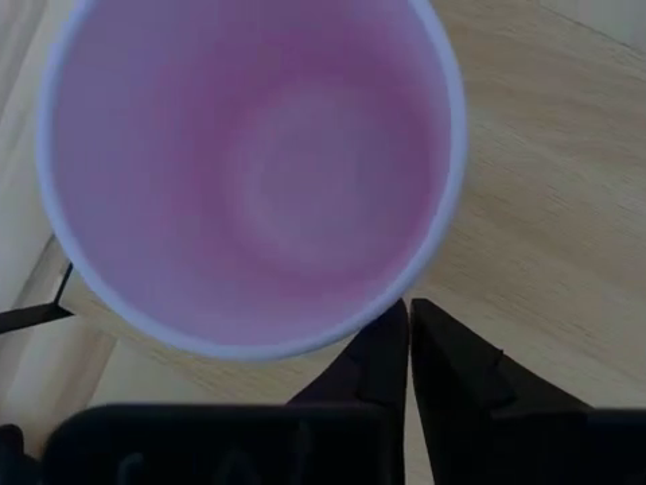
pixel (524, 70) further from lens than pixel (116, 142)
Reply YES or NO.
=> YES
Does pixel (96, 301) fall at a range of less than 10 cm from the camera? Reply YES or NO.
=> NO
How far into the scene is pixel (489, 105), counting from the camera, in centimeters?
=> 16.5
